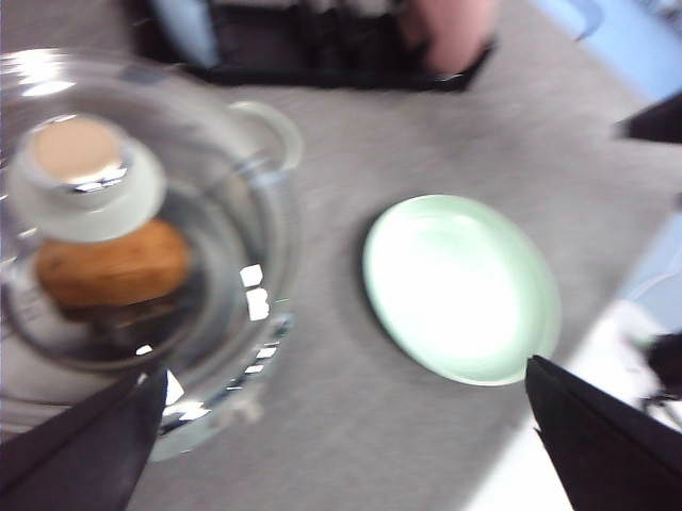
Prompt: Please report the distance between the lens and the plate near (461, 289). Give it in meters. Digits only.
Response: 0.505

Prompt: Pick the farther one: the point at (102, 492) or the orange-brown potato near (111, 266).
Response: orange-brown potato near (111, 266)

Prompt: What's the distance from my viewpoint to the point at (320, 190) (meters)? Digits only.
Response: 0.509

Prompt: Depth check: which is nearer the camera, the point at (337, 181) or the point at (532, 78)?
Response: point at (337, 181)

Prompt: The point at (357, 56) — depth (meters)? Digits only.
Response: 0.586

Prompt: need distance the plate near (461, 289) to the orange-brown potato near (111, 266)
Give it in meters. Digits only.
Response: 0.333

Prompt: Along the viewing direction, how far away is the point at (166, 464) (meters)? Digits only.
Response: 0.353

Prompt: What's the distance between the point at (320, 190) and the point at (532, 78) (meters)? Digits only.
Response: 0.421

